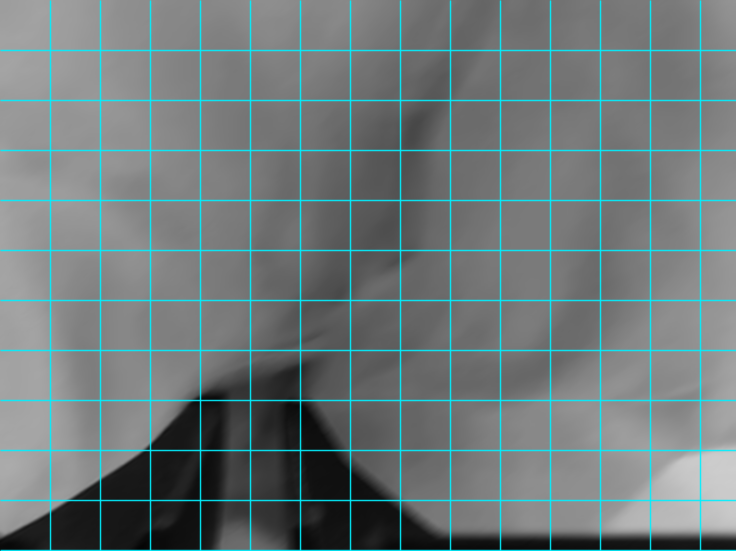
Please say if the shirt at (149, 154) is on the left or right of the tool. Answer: left
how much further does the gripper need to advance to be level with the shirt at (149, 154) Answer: 3.8cm
